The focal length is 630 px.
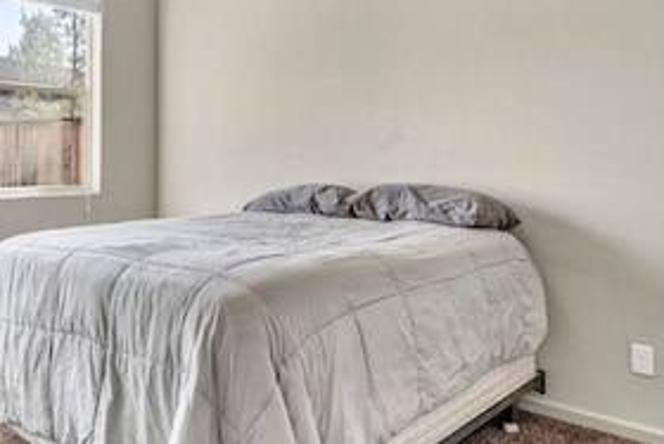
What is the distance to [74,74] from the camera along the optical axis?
3768 millimetres

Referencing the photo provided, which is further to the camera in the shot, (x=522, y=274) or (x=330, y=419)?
(x=522, y=274)

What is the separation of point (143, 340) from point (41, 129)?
2.57 metres

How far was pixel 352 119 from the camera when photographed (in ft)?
11.2

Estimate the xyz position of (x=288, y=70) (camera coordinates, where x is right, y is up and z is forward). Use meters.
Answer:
(-0.27, 0.88, 3.63)

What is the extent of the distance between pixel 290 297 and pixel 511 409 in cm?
166

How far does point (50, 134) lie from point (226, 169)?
1.14 metres

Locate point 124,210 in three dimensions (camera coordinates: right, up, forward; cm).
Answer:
(-141, 8, 411)

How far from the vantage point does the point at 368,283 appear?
1854 millimetres

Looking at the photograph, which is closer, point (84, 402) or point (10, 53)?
point (84, 402)

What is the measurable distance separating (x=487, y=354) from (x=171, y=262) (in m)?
1.22

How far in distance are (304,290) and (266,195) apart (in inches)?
70.3

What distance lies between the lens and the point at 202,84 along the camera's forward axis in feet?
13.2

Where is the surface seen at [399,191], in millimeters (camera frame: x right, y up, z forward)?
(270, 150, 2977)

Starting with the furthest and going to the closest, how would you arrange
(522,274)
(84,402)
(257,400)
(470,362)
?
(522,274)
(470,362)
(84,402)
(257,400)

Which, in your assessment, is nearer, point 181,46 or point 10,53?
point 10,53

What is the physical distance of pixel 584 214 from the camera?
9.36 feet

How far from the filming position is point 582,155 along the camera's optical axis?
283 centimetres

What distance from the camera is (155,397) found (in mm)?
1565

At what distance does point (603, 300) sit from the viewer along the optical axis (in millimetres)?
2859

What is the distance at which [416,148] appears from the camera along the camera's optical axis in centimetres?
323

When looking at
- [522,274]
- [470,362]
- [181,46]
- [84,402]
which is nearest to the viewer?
[84,402]

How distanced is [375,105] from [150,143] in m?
1.73
